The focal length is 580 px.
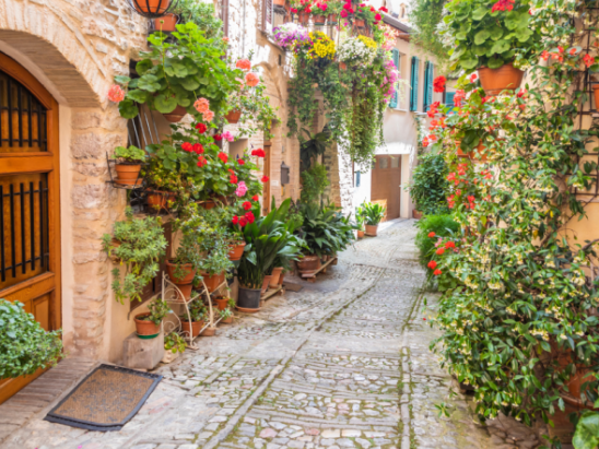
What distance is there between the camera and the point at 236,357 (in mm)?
5578

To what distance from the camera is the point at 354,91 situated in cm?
1166

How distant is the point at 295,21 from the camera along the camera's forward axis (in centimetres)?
1049

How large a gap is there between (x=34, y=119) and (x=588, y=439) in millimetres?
4178

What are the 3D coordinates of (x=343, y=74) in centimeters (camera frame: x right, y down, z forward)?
(84, -284, 1105)

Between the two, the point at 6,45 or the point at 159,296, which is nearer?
the point at 6,45

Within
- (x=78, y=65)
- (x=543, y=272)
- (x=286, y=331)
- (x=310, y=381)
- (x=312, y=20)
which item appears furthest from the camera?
(x=312, y=20)

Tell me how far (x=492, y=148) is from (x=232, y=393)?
2.71 m

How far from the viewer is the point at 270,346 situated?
6.00m

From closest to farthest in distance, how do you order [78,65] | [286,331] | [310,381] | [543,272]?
[543,272] → [78,65] → [310,381] → [286,331]

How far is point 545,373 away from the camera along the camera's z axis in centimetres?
351

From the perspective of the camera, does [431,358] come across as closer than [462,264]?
No

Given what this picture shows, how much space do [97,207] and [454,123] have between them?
2834mm

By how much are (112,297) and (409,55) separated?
14.3 m

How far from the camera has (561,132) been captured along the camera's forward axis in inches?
145

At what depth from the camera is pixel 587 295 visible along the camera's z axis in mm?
3333

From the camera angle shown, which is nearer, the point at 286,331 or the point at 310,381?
the point at 310,381

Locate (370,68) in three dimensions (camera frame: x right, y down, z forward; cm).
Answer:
(137, -304, 1132)

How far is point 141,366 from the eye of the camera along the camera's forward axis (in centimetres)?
505

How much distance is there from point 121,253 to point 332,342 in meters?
2.60

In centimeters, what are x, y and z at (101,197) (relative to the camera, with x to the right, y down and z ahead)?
(-157, -22, 459)

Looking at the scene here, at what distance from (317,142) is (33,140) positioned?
26.5 ft

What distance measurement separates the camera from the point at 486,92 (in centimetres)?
451
